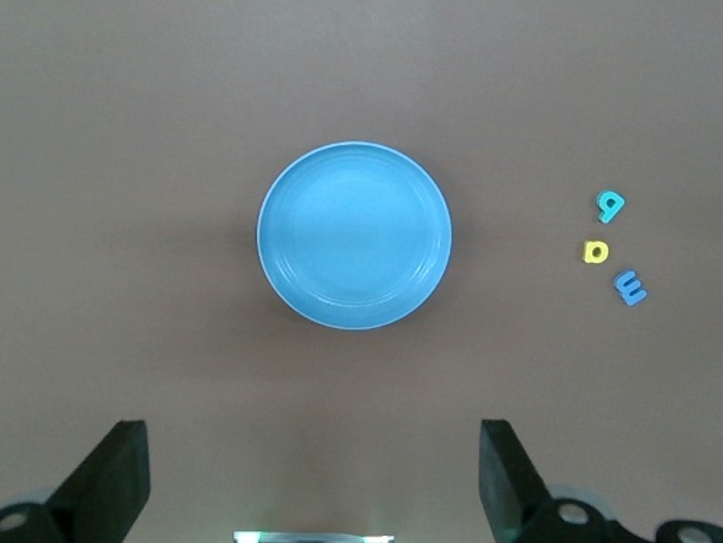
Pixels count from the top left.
tool tip to the blue plate at 354,219 ... 430 mm.
